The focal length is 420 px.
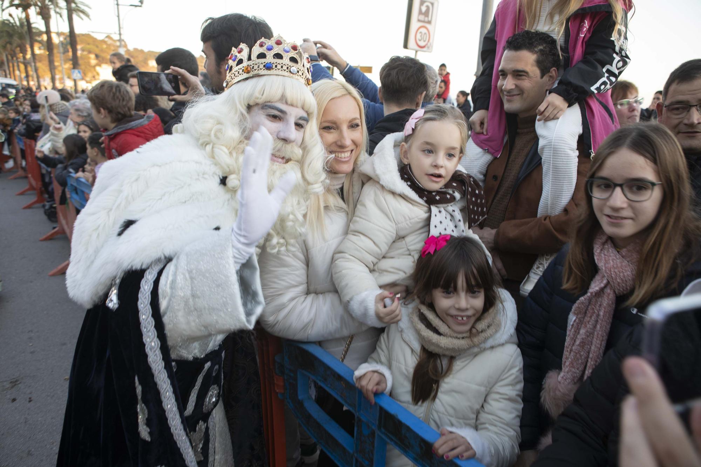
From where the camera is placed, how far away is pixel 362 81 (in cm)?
342

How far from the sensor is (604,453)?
1146 millimetres

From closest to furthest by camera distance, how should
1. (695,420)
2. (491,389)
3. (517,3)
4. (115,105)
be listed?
(695,420)
(491,389)
(517,3)
(115,105)

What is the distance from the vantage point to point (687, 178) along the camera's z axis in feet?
4.37

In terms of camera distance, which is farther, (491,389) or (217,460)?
(217,460)

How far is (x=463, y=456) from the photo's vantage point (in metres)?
1.29

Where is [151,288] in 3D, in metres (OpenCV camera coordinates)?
(-0.67, 0.19, 1.42)

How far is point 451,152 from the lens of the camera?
76.9 inches

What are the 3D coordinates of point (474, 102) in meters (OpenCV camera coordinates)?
(0.80, -0.85, 2.71)

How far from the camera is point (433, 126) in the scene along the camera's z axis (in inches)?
76.2

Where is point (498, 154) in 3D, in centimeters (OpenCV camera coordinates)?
(87, -46, 245)

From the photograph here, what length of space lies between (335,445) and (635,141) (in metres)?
1.57

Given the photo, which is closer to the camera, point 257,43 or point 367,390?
point 367,390

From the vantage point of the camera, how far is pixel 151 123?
3.59 m

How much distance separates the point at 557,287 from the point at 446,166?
694 mm

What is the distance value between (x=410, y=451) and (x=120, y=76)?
6420 mm

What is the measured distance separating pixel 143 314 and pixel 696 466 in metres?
1.44

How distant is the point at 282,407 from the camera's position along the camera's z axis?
2127 millimetres

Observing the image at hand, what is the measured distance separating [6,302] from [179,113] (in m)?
3.25

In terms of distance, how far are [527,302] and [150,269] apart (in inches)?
58.4

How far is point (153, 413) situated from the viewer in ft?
4.80

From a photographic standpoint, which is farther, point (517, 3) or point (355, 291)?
point (517, 3)

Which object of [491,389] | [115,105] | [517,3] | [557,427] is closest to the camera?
[557,427]
